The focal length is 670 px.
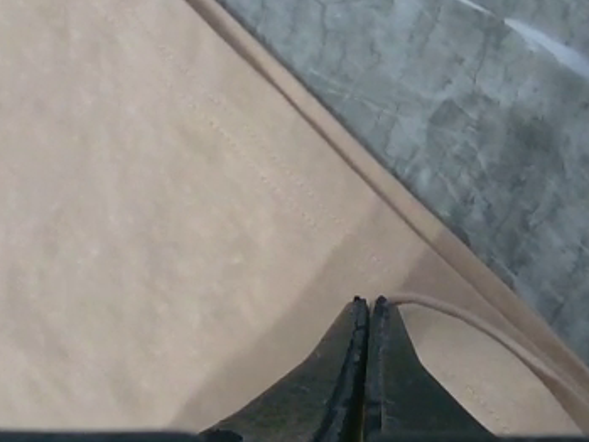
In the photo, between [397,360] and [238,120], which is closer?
[397,360]

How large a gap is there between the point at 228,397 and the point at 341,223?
0.226ft

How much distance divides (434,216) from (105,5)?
0.122 metres

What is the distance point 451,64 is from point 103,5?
0.361 feet

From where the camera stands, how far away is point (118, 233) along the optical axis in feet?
0.737

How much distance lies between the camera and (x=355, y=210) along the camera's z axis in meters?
0.204

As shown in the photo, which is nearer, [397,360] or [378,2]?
[397,360]

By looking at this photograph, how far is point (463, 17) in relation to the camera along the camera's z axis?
193 mm

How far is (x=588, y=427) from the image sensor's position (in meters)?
0.192

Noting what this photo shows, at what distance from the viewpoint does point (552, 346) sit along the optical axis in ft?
0.633

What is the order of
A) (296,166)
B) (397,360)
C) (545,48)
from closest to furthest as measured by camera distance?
(397,360) < (545,48) < (296,166)

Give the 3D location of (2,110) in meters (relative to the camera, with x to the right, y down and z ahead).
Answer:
(-0.093, -0.036, 0.231)

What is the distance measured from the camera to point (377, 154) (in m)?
0.202

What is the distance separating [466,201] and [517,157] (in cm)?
2.0

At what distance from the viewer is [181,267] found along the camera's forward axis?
22.0 cm

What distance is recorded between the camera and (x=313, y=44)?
20.5 centimetres

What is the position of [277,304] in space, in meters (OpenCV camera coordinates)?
(-0.005, 0.027, 0.213)

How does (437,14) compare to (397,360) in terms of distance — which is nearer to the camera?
(397,360)

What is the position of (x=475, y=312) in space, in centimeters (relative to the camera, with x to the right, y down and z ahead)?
(5.5, 2.8, 19.8)

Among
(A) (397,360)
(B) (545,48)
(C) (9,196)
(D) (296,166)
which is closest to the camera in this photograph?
(A) (397,360)

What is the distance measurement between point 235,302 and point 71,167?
69mm

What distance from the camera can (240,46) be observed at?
20.9 cm

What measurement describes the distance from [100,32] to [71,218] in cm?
6.0
